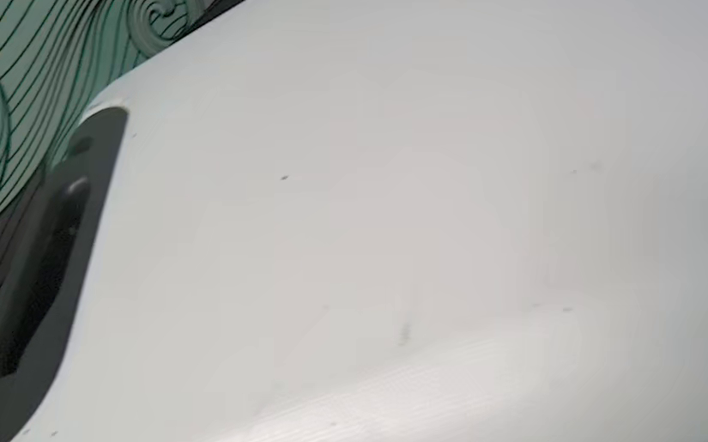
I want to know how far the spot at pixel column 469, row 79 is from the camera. 17.7 centimetres
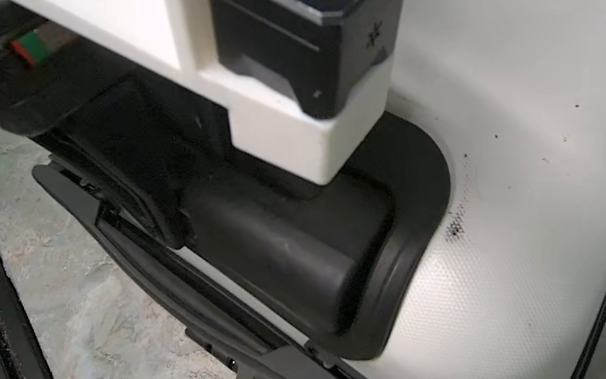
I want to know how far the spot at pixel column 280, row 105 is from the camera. 10.9 centimetres
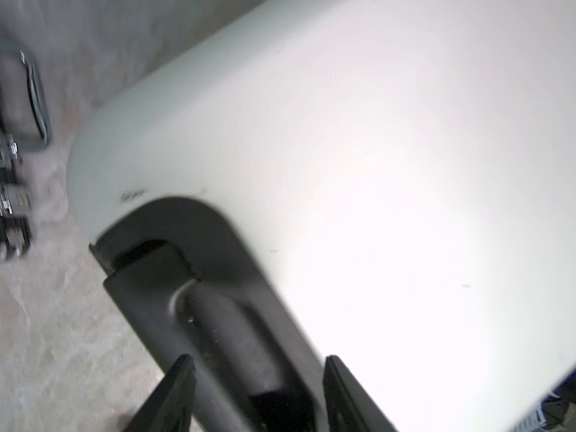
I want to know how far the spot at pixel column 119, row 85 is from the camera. 28.2 centimetres
